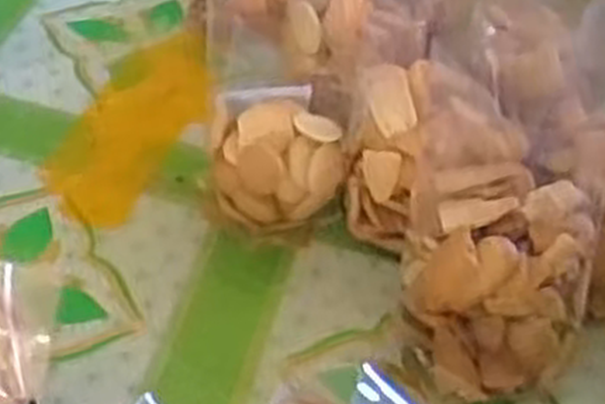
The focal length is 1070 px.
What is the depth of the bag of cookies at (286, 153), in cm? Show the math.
Opposite edges: (278, 91), (278, 234)
True size ≈ 10.0 cm
Size in the image = 234 − 91 = 143 px
Distance from the camera = focal length × true size ÷ size in the image = 1070 × 10.0 ÷ 143 = 74.8 cm
